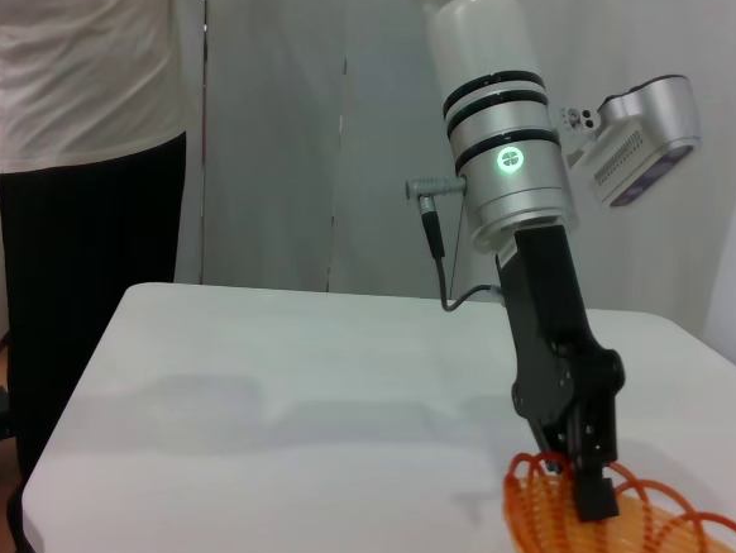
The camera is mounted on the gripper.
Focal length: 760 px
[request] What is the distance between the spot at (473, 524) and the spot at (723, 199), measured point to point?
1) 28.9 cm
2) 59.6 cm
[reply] 2
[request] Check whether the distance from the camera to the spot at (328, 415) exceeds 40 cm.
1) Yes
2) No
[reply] 1
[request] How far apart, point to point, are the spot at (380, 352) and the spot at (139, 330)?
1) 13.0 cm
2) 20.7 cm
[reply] 2
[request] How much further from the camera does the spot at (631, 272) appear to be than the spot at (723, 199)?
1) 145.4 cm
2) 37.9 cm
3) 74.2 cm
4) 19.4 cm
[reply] 4
